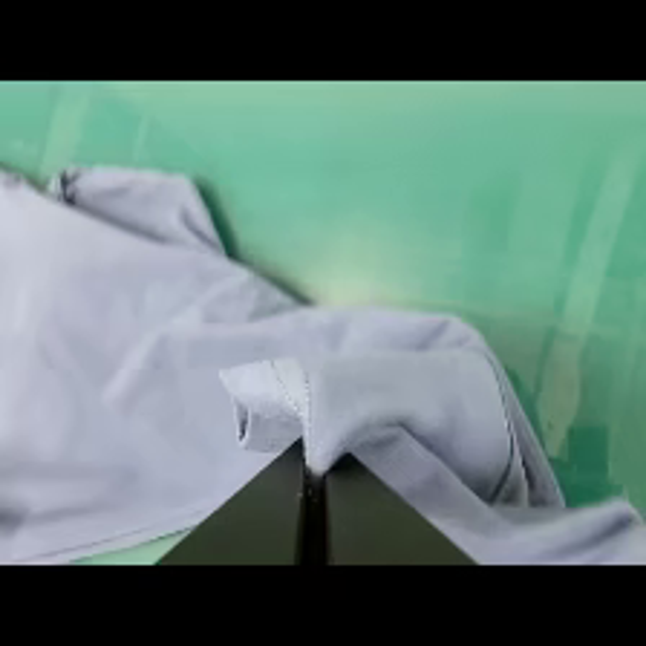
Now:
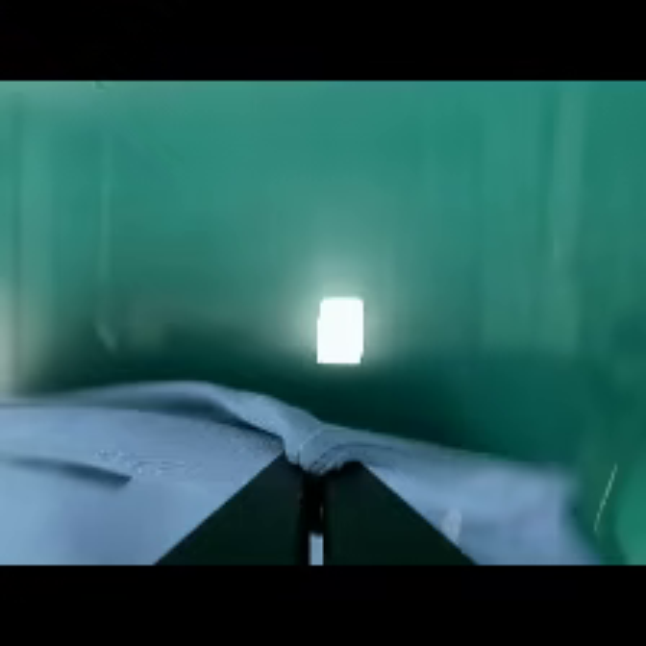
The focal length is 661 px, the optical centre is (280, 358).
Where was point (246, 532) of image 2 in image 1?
on the gripper
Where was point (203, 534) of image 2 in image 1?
on the gripper
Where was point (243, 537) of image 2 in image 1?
on the gripper
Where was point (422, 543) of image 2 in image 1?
on the gripper
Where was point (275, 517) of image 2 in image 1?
on the gripper
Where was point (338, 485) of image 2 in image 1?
on the gripper
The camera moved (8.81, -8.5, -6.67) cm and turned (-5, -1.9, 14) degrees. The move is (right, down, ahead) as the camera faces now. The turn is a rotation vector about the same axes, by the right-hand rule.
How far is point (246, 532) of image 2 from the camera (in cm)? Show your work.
In image 1: it moves with the camera, so can't triangulate
Depth by eye: about 11.5 cm
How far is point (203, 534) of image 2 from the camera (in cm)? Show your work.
In image 1: it moves with the camera, so can't triangulate
Depth by eye: about 11.3 cm
